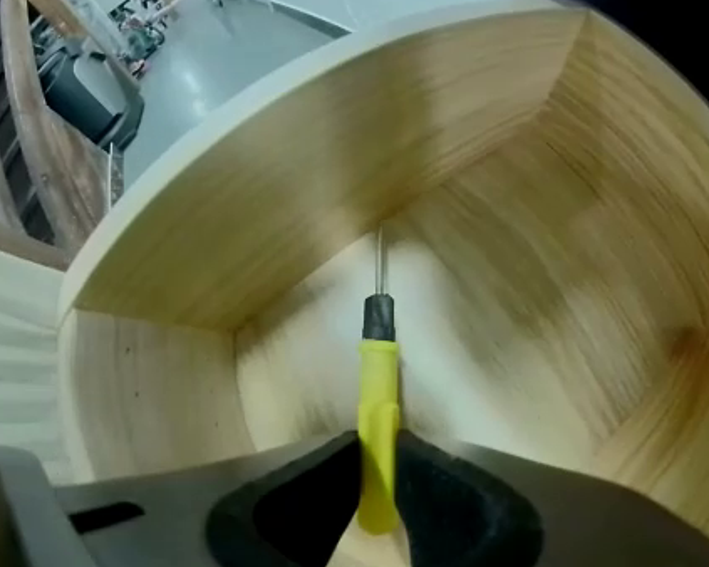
Distance from camera to the wooden drawer at pixel (x=547, y=222): does it exceed 9 centimetres? (yes/no)
yes
Pixel (x=195, y=289) is further than pixel (x=309, y=136) by how much? [centimeters] Roughly is fine.
~2 centimetres
Give me the depth of pixel (x=414, y=280). [centimeters] Roughly is fine.
~14 centimetres
